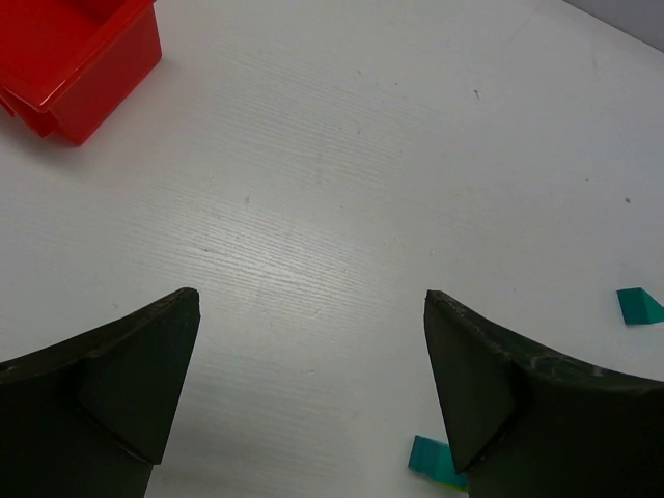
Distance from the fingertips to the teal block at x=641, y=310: 39 cm.
